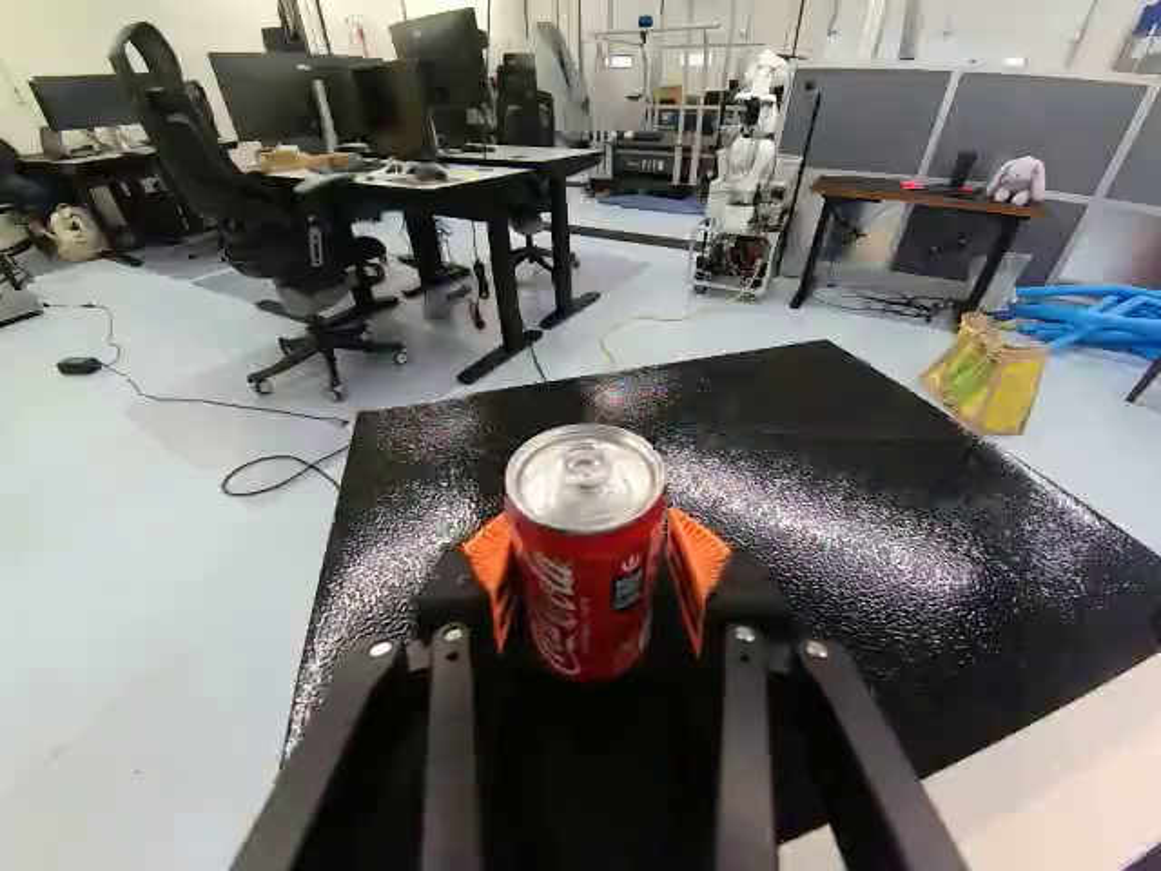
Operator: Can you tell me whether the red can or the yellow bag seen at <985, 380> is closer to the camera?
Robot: red can
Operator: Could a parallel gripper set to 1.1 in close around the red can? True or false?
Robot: false
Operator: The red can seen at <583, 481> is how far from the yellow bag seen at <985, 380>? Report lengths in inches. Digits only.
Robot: 85.2
